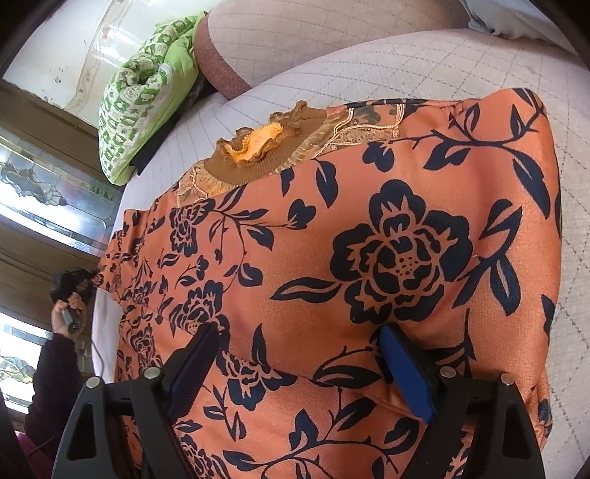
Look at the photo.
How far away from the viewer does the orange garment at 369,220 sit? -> approx. 12.4cm
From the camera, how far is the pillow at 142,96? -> approx. 31.3cm
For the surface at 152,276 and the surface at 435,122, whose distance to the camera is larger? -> the surface at 152,276
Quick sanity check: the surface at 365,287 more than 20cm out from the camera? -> nope
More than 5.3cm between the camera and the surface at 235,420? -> yep
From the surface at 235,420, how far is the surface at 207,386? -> approx. 3.9cm
